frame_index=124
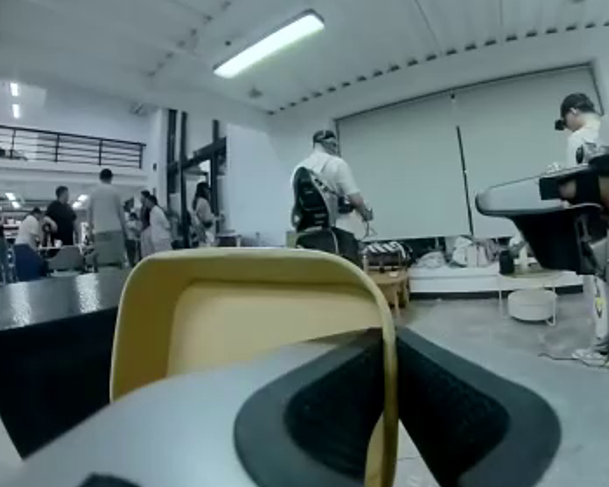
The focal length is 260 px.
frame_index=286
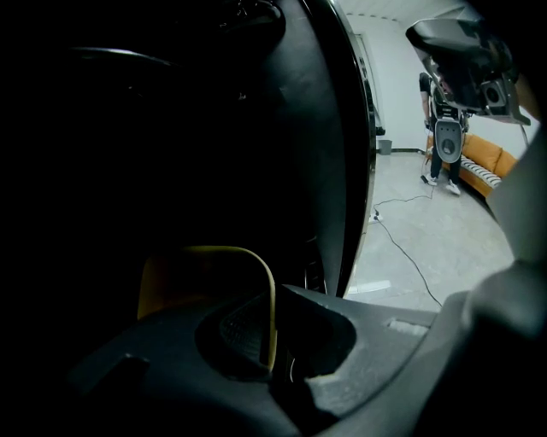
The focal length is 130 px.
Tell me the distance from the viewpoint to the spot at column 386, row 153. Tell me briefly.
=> I'd say 6.8 feet.
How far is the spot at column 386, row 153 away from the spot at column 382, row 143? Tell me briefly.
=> approx 0.7 feet
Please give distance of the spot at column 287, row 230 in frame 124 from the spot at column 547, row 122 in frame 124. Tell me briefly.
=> Around 12.7 feet.
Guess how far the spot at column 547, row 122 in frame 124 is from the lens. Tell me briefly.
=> I'd say 6.1 feet.
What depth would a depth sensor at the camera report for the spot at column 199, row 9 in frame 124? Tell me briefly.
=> Approximately 5.6 feet.
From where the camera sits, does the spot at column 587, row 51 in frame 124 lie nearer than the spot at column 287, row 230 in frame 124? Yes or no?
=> Yes
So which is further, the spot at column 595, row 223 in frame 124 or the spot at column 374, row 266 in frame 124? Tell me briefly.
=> The spot at column 374, row 266 in frame 124, by depth.
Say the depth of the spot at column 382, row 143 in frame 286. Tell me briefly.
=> Around 6.6 feet.
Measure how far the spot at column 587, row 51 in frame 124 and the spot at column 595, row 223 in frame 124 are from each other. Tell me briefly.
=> About 11.4 feet apart.
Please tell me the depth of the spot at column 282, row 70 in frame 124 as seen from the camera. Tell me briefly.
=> 9.0 feet or so.
